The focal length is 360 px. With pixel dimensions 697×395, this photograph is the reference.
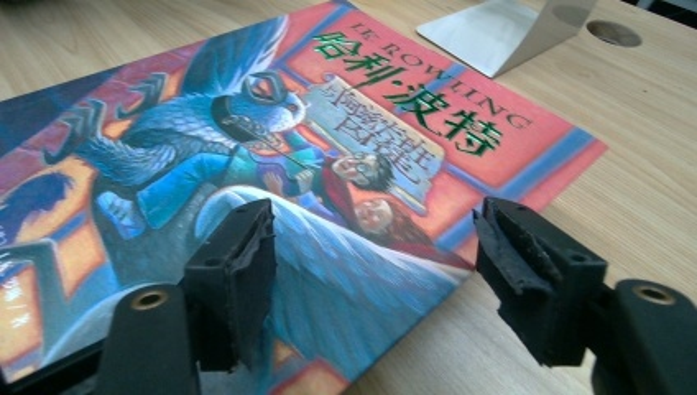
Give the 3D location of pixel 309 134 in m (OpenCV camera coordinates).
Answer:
(-0.015, -0.025, 0.142)

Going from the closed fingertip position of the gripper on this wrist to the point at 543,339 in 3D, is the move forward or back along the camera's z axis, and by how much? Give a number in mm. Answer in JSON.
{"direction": "back", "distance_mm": 42}

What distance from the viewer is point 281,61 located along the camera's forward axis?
174 mm

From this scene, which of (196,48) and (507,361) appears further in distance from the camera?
(196,48)

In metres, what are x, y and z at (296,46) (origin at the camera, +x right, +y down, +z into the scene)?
(-0.026, -0.077, 0.183)

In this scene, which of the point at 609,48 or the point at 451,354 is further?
the point at 609,48

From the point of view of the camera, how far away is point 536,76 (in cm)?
27.7

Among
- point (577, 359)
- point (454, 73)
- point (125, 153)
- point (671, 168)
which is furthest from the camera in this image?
point (671, 168)

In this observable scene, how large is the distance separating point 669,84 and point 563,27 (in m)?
0.10

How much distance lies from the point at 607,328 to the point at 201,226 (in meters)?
0.11

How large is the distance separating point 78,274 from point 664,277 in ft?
0.81

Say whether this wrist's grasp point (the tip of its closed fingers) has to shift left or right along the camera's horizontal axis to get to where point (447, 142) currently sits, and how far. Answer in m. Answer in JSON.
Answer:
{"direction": "right", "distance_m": 0.030}

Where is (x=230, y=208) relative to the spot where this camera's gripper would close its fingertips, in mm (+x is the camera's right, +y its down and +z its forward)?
(-48, -3, 6)

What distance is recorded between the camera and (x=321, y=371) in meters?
0.09

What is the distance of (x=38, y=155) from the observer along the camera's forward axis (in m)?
0.13

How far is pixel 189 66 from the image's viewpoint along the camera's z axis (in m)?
0.17

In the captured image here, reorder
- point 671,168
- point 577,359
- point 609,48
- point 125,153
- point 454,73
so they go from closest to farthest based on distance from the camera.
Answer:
point 577,359, point 125,153, point 454,73, point 671,168, point 609,48

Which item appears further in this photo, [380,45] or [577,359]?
[380,45]

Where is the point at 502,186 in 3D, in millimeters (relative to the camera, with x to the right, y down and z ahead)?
(54, -4, 125)

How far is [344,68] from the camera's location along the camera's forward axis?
0.17 metres

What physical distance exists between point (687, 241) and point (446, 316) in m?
0.15

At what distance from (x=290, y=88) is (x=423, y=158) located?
7.1 cm

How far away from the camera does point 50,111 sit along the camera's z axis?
0.462ft

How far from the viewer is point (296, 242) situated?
0.364ft

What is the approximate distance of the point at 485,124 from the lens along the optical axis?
14.6 cm

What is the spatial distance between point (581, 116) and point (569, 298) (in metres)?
0.23

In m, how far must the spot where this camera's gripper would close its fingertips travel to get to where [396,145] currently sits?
0.04
